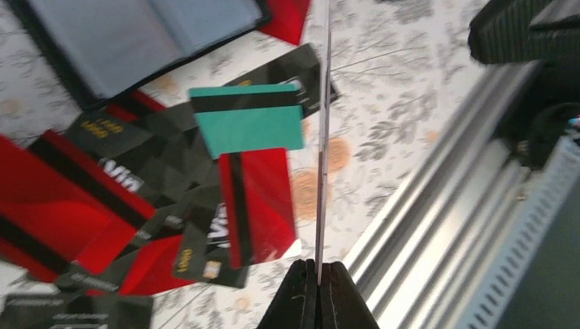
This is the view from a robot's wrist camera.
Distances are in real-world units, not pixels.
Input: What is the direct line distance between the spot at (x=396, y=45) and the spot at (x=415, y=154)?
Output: about 4.1 inches
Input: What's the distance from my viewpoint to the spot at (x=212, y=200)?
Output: about 10.7 inches
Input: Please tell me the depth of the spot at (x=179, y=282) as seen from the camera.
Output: about 10.4 inches
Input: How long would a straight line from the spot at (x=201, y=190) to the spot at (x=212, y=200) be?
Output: about 0.4 inches
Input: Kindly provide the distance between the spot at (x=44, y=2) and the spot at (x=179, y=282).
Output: about 8.1 inches
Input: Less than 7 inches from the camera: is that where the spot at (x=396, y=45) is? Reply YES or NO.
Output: NO
